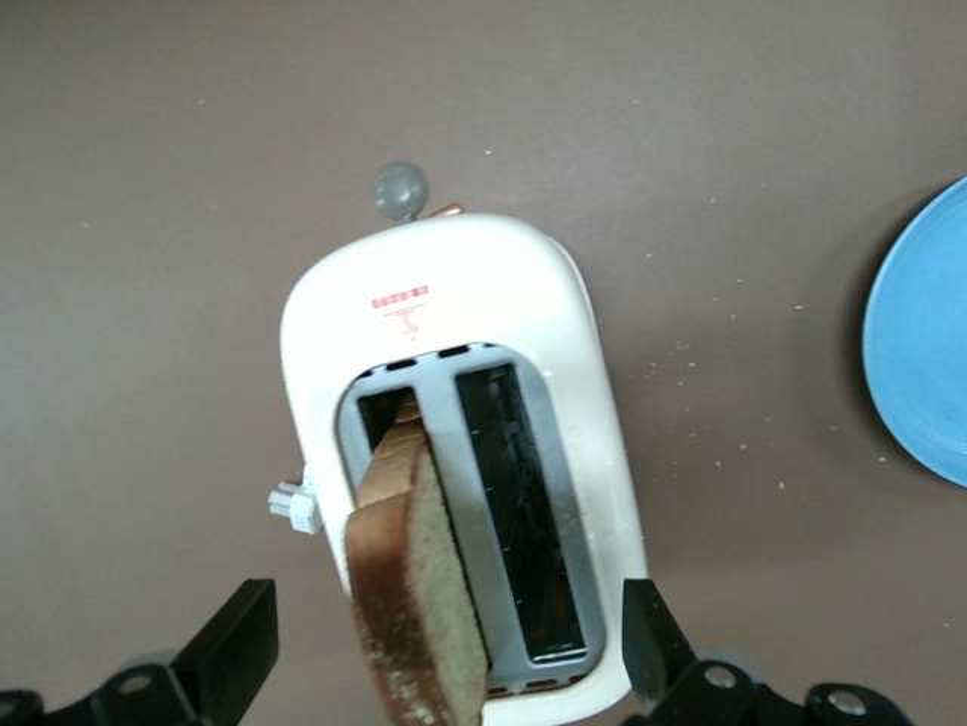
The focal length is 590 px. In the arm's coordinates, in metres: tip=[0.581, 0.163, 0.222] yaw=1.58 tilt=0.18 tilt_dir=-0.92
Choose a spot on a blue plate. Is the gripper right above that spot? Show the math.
Blue plate: pixel (914, 328)
Spot straight below the gripper: (491, 481)
Offset right in the picture ≈ 0.235 m
Offset up in the picture ≈ 0.044 m
Picture right, in the arm's axes = (cos(yaw), sin(yaw)) = (cos(1.58), sin(1.58)) = (-0.009, 1.000)
Picture up, in the arm's axes = (-sin(yaw), cos(yaw)) = (-1.000, -0.009)
Move = offset right · picture right + offset up · picture up = 0.235 · (-0.009, 1.000) + 0.044 · (-1.000, -0.009) = (-0.046, 0.235) m
Target = tip + move = (0.581, 0.163) + (-0.046, 0.235) = (0.535, 0.398) m
Distance to move = √((-0.046)² + 0.235²) = 0.239 m
Lined up (within 0.02 m)? 0.239 ≥ 0.02, so no
